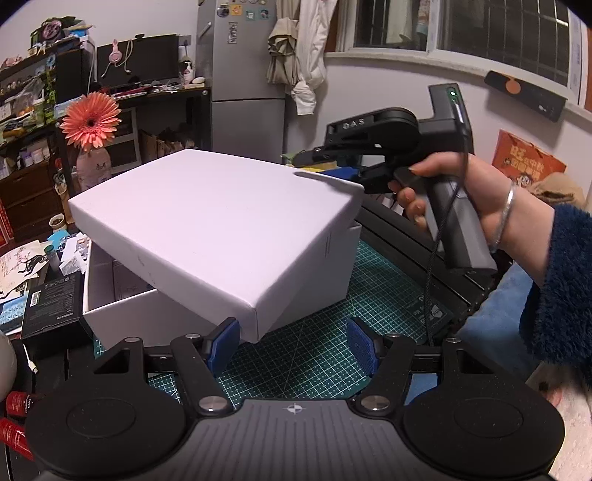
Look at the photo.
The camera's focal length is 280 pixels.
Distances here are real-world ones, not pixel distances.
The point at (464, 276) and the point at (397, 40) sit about 1399 millimetres from each other.
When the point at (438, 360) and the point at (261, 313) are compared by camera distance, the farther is the point at (261, 313).
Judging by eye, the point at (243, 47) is 1250 millimetres from the camera.
